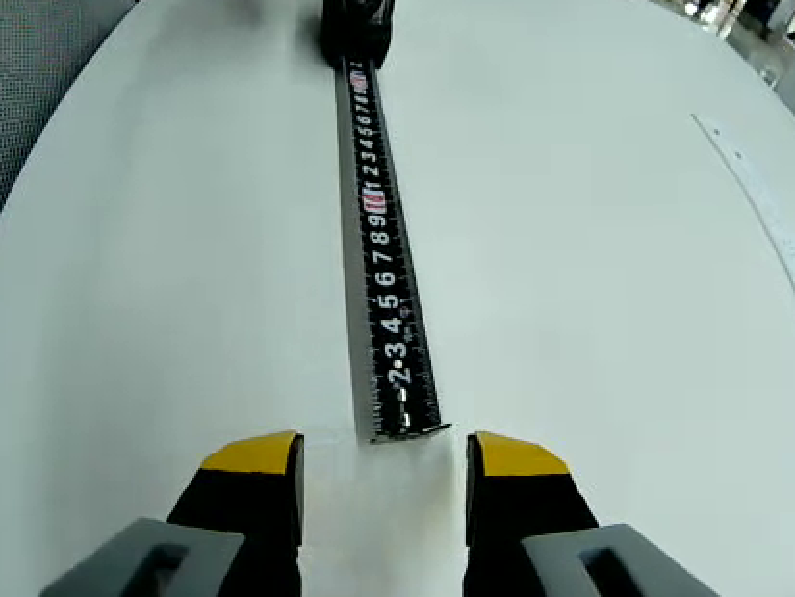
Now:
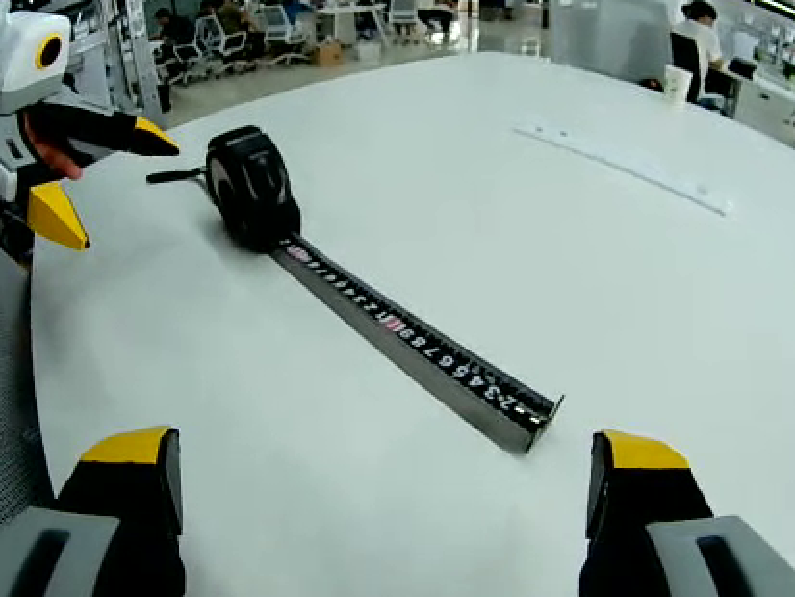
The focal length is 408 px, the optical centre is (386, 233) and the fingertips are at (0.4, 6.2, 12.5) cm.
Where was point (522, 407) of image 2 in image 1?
[407, 393]
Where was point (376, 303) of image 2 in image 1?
[380, 170]
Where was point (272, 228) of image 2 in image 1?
[347, 44]
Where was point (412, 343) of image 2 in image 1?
[371, 235]
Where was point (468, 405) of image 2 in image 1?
[359, 347]
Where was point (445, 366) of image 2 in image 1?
[378, 284]
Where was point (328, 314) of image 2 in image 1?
[331, 152]
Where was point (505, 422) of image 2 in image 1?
[373, 394]
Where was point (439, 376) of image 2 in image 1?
[360, 292]
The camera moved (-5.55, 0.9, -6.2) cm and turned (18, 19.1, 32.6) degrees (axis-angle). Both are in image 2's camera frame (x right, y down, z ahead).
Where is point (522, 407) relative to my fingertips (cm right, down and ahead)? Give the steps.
In image 1: (407, 393)
Lens distortion: too large to triangulate
Estimated depth ≈ 17.0 cm
Right of the camera ≈ 6.3 cm
Down from the camera ≈ 8.1 cm
Offset = (right, down, depth) - fingertips = (6.3, 8.1, 17.0) - (0.4, 6.2, 12.5) = (5.9, 1.9, 4.5) cm
Would the fingertips close on that exact spot? no
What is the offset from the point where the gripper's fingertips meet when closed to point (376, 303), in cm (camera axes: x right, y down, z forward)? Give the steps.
In image 1: (380, 170)
Lens distortion: small
Without the rotation = (380, 170) rotated by (-18, -19.1, -32.6) degrees = (245, 348)
Shift in x = 245 - 376 = -131 px
Pixels from centre = 245 - 386 = -141 px
Depth = (focal length · move right - pixels from centre · move ahead) / shift = (408 · (-5.55) - (-141) · (-6.2)) / (-131) = (-2264.4 - 874.2) / (-131) = -3138.6 / (-131) = 24.0 cm
Right of the camera = (x - centre x) · depth / focal length = (376 - 386) · 24.0 / 408 = -0.6 cm
Down from the camera = (y - centre y) · depth / focal length = (303 - 233) · 24.0 / 408 = 4.1 cm
Offset = (right, down, depth) - fingertips = (-0.6, 4.1, 24.0) - (0.4, 6.2, 12.5) = (-1.0, -2.1, 11.5) cm
Would the fingertips close on that exact spot? no
